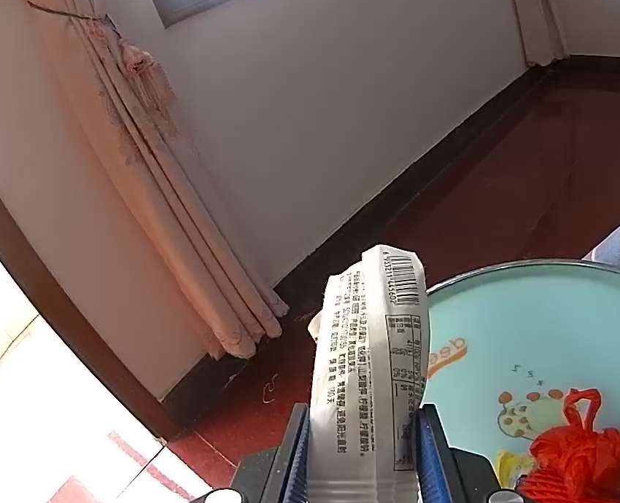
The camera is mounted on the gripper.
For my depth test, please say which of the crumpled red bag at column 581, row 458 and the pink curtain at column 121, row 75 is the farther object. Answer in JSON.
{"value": "pink curtain"}
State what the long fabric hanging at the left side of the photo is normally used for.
It is normally used to cover a window or doorway and block light or give privacy.
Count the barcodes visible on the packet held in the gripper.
There is one barcode.
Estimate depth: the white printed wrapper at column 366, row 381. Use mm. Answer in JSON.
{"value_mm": 113}
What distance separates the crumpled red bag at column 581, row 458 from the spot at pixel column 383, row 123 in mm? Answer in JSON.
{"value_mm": 1364}
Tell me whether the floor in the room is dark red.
Yes, it is dark red.
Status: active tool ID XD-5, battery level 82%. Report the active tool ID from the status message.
XD-5
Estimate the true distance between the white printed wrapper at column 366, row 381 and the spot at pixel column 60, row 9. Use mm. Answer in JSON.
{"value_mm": 906}
